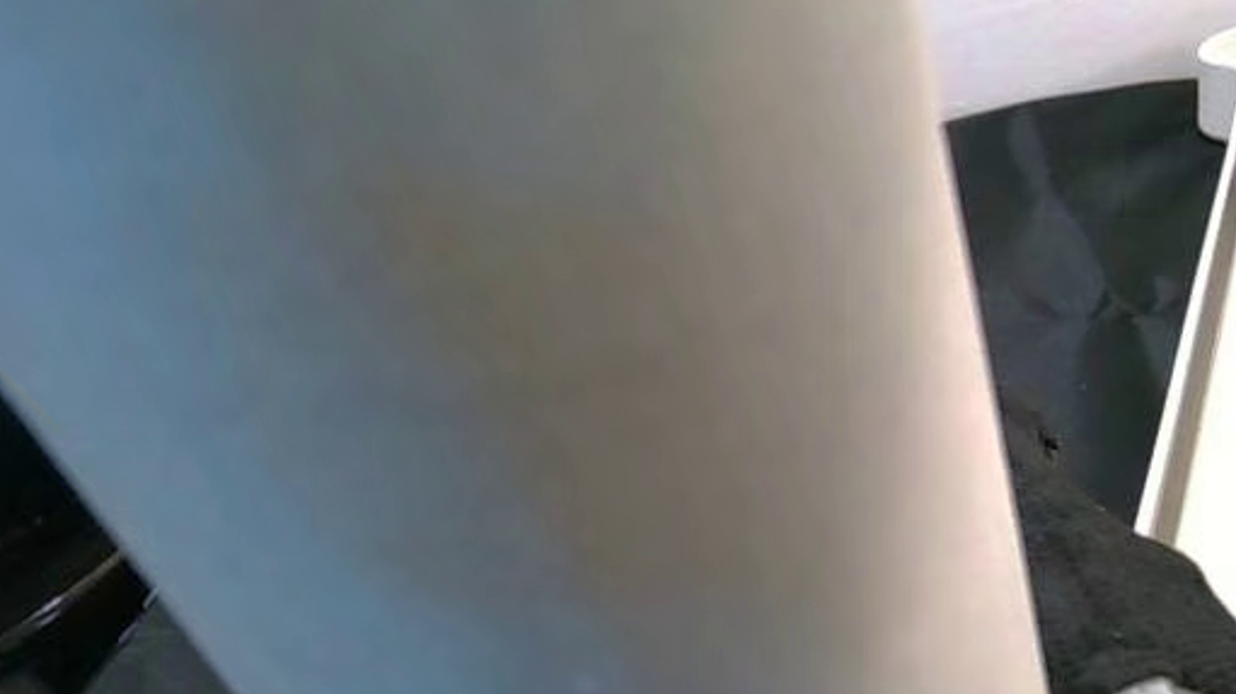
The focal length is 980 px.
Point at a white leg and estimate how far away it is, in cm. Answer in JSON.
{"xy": [489, 390], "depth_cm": 4.8}
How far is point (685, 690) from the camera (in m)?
0.058
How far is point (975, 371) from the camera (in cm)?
6.3
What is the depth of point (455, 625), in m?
0.055
